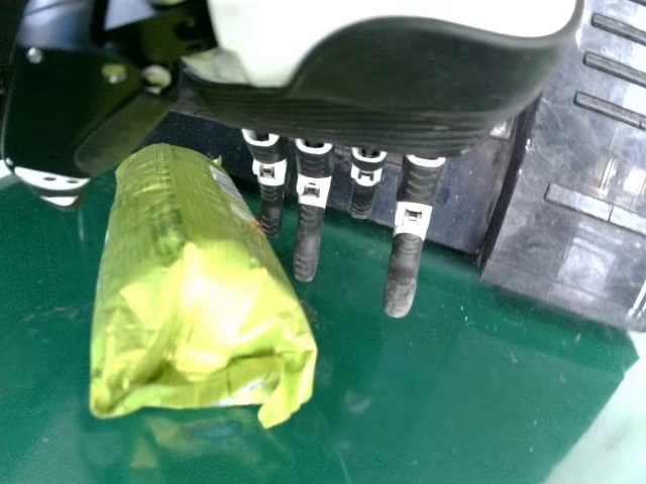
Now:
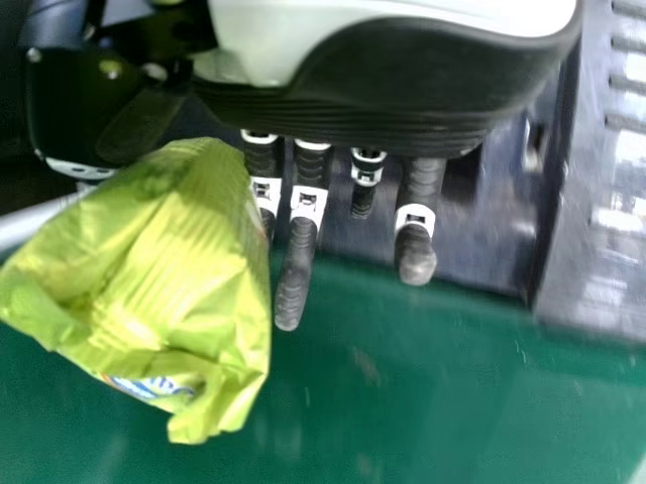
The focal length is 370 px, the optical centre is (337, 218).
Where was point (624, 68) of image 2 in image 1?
[603, 50]
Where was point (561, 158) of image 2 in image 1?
[526, 131]
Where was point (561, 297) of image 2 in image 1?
[509, 266]
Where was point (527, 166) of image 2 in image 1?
[495, 132]
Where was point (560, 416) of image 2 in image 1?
[485, 381]
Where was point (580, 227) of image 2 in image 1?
[536, 200]
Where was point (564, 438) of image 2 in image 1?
[483, 403]
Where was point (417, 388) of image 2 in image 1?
[353, 336]
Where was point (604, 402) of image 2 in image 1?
[533, 374]
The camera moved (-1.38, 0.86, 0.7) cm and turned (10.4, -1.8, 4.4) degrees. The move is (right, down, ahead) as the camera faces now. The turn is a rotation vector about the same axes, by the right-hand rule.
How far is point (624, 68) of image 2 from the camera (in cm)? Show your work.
Match in image 1: (603, 50)
Lens distortion: too large to triangulate
Depth: about 12.1 cm
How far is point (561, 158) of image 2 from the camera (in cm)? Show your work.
Match in image 1: (526, 131)
Lens distortion: too large to triangulate
Depth: about 14.3 cm
